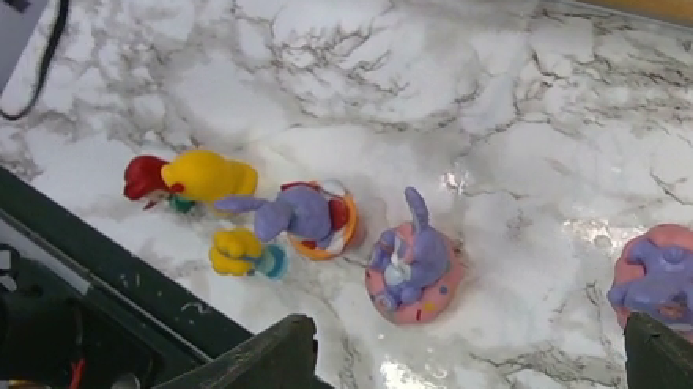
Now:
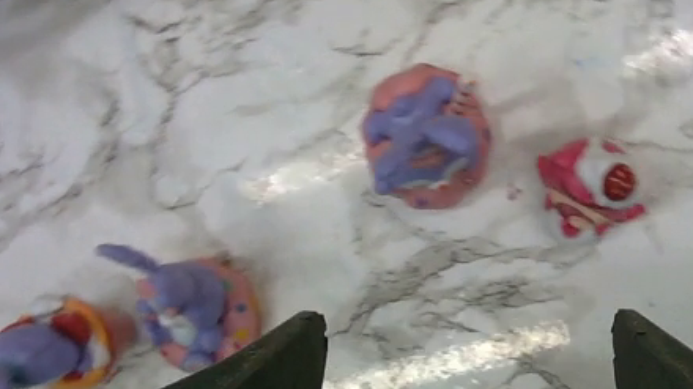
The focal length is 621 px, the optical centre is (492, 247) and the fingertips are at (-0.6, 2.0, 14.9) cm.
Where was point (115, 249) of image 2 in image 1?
[417, 197]
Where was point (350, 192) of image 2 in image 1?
[580, 276]
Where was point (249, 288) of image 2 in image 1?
[457, 281]
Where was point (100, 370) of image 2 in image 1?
[327, 254]
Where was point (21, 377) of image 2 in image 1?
[292, 224]
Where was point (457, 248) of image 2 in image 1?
[624, 377]
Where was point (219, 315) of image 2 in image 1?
[427, 284]
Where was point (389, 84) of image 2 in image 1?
[673, 229]
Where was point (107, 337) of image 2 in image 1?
[350, 237]
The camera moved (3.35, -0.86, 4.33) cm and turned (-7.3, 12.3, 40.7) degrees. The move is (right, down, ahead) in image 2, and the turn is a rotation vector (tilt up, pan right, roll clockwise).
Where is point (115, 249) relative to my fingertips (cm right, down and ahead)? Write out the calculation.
In image 1: (417, 197)
Lens distortion: small
With the camera's turn undone = (417, 197) rotated by (7.3, -12.3, -40.7) degrees = (241, 231)
Shift in x = 241 - 115 = 126 px
Pixels from centre = 241 - 492 = -251 px
Depth = (focal length · move right - pixels from centre · move ahead) / shift = (621 · 3.35 - (-251) · 4.33) / 126 = (2080.35 - (-1086.83)) / 126 = 3167.18 / 126 = 25.1 cm
Right of the camera ≈ -15.4 cm
Down from the camera ≈ 0.1 cm
From the fingertips = (right, down, depth) - fingertips = (-15.4, 0.1, 25.1) - (-0.6, 2.0, 14.9) = (-14.8, -1.9, 10.2) cm
Between the fingers? no
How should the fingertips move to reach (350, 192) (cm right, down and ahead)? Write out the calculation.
In image 1: (580, 276)
Lens distortion: small
With the camera's turn undone = (580, 276) rotated by (7.3, -12.3, -40.7) degrees = (427, 184)
Shift in x = 427 - 350 = 77 px
Pixels from centre = 427 - 492 = -65 px
Depth = (focal length · move right - pixels from centre · move ahead) / shift = (621 · 3.35 - (-65) · 4.33) / 77 = (2080.35 - (-281.45)) / 77 = 2361.8 / 77 = 30.7 cm
Right of the camera = (x - centre x) · depth / focal length = (350 - 492) · 30.7 / 621 = -7.0 cm
Down from the camera = (y - centre y) · depth / focal length = (192 - 247) · 30.7 / 621 = -2.7 cm
From the fingertips = (right, down, depth) - fingertips = (-7.0, -2.7, 30.7) - (-0.6, 2.0, 14.9) = (-6.4, -4.7, 15.8) cm
Between the fingers? no
